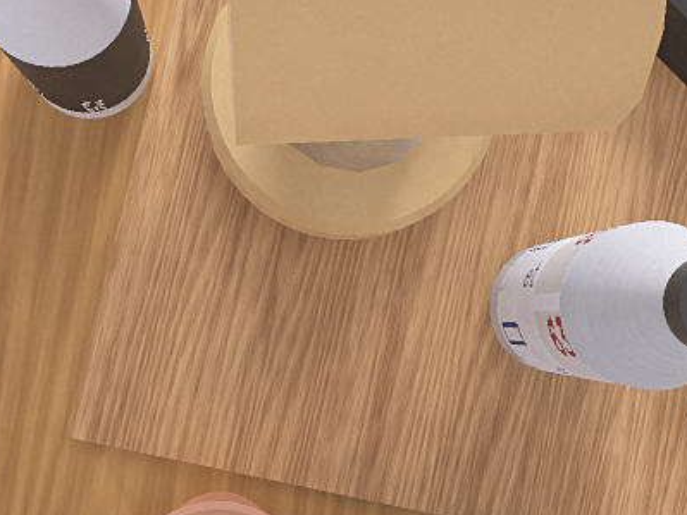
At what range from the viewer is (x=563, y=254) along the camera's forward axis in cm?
41.6

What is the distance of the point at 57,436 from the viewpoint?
1.591ft

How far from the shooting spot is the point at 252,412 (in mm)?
491

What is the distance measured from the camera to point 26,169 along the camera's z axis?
0.49 metres

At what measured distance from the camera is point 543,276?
0.42m

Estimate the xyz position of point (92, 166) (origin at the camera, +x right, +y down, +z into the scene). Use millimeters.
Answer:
(-111, -40, 492)

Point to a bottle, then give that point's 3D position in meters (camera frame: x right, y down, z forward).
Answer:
(631, 305), at (0.092, 0.016, 0.354)

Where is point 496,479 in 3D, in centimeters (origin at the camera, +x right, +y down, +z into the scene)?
(6.9, 10.0, 50.1)

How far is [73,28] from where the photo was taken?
0.36 meters

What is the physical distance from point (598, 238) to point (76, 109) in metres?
0.23

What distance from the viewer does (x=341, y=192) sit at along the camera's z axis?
46.5 cm

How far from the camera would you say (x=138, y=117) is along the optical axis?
0.49 meters

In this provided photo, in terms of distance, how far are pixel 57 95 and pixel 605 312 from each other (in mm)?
232
